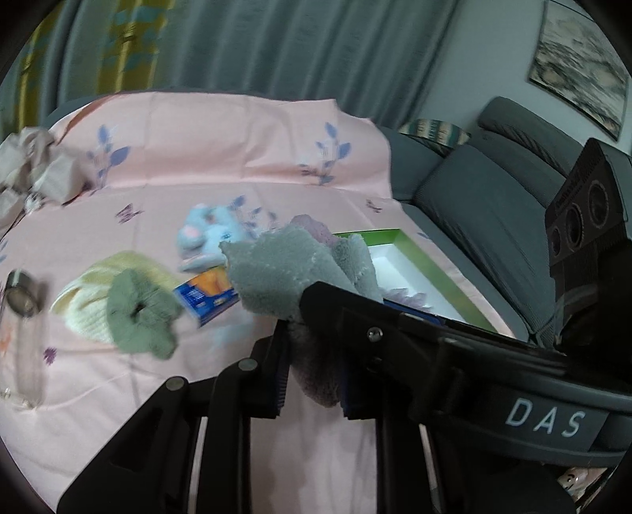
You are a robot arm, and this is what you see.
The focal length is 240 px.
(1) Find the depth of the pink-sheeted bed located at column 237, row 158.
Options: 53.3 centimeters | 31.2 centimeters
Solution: 53.3 centimeters
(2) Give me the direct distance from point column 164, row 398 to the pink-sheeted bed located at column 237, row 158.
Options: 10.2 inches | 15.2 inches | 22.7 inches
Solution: 22.7 inches
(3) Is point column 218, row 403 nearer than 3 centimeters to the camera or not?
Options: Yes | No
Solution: No
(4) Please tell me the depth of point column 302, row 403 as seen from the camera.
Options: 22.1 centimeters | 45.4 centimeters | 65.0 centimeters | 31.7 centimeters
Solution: 22.1 centimeters
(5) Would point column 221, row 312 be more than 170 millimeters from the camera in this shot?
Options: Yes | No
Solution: Yes
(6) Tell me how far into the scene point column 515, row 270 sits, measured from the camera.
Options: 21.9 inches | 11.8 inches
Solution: 21.9 inches
